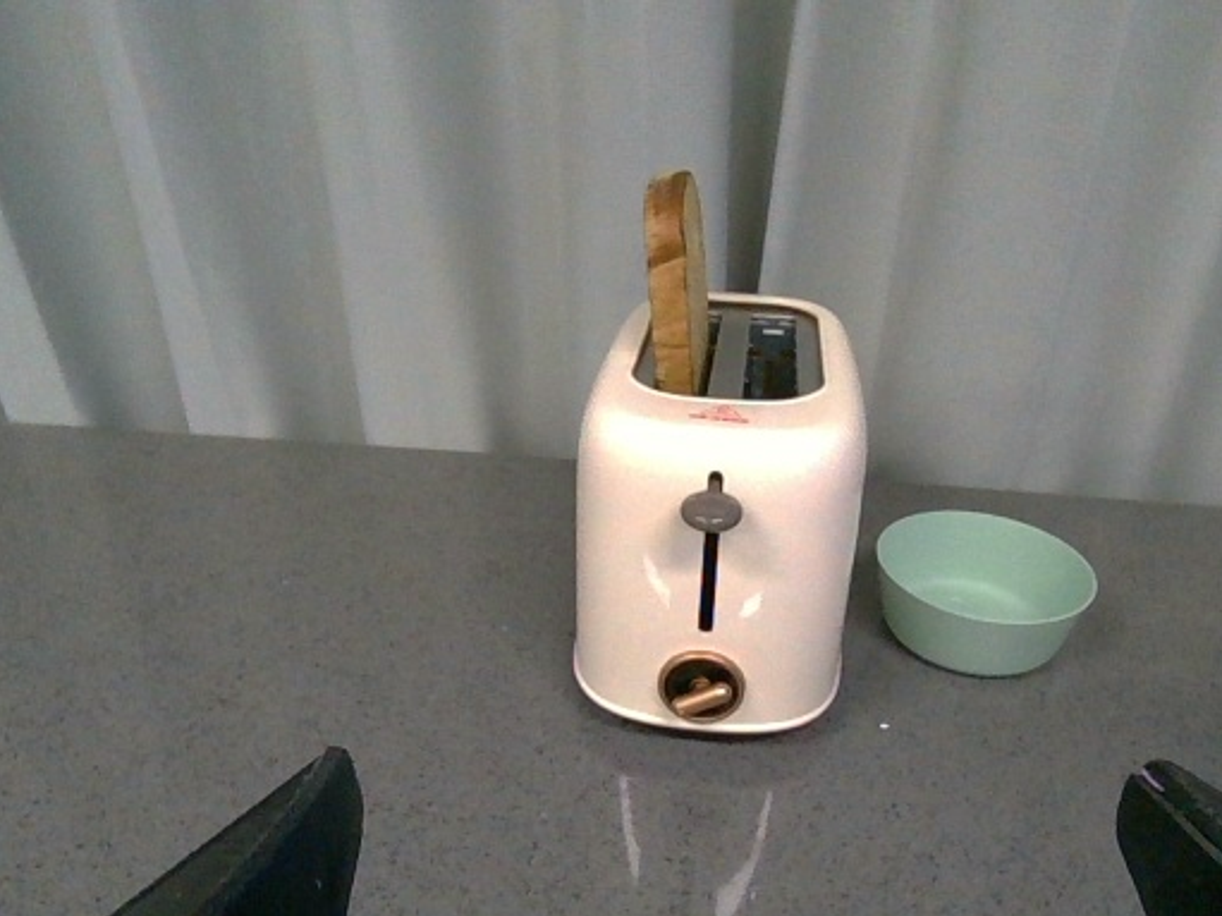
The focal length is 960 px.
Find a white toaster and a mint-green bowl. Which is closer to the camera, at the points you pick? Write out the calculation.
White toaster: at (721, 496), depth ≈ 37.1 cm
Mint-green bowl: at (986, 596), depth ≈ 57.9 cm
Depths: 37.1 < 57.9
Closer: white toaster
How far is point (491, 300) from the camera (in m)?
0.695
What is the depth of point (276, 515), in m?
0.660
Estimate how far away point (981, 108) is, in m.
0.583
